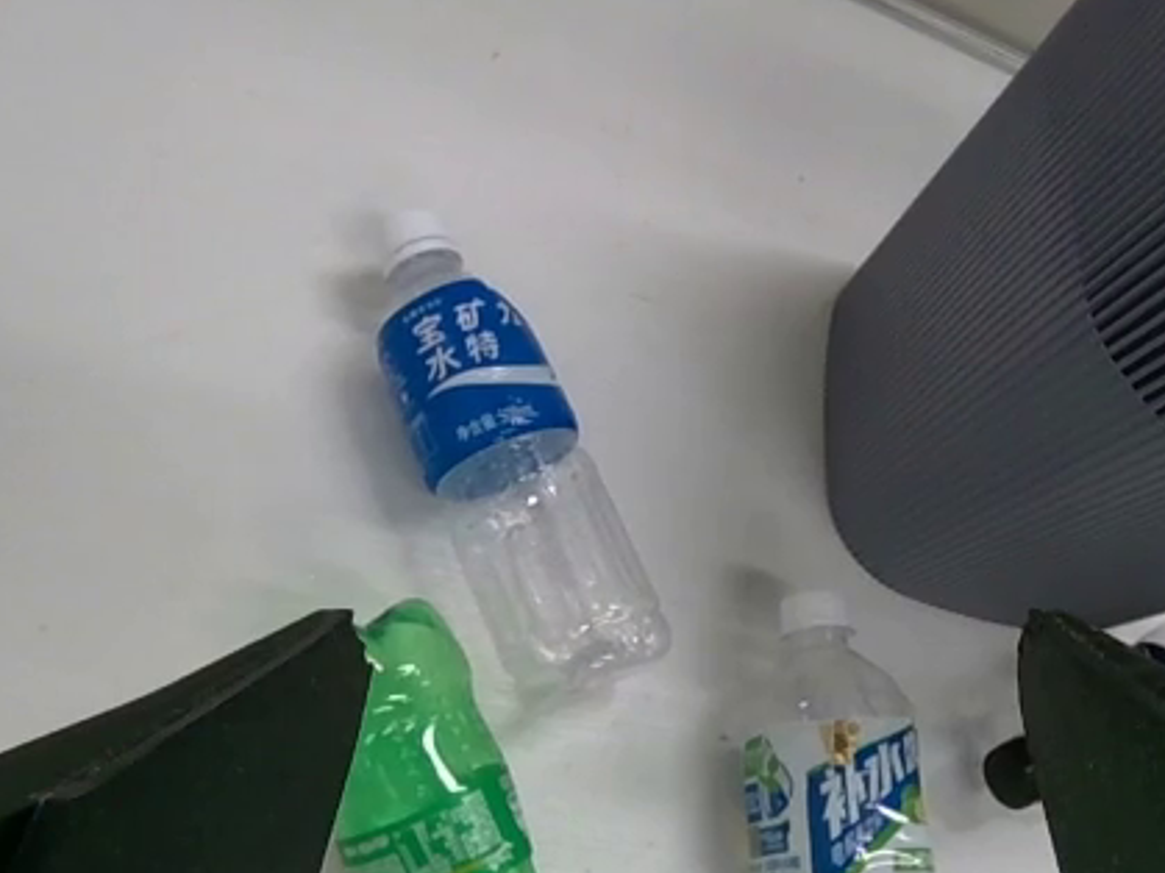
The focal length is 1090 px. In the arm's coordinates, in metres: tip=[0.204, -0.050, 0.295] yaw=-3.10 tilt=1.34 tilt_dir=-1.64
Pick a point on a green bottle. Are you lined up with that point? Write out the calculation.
Green bottle: pixel (435, 846)
Spot straight below the gripper: (401, 846)
Gap right in the picture ~ 0.011 m
Gap up in the picture ~ 0.001 m
Picture right, in the arm's axes = (cos(yaw), sin(yaw)) = (cos(-3.10), sin(-3.10)) = (-0.999, -0.042)
Picture up, in the arm's axes = (-sin(yaw), cos(yaw)) = (0.042, -0.999)
Move = gap right * picture right + gap up * picture up = 0.011 * (-0.999, -0.042) + 0.001 * (0.042, -0.999) = (-0.011, -0.001) m
Goal = tip + move = (0.204, -0.050) + (-0.011, -0.001) = (0.193, -0.051) m
Distance to move = sqrt((-0.011)**2 + (-0.001)**2) = 0.011 m
Lined up (within 0.02 m)? 0.011 < 0.02, so yes
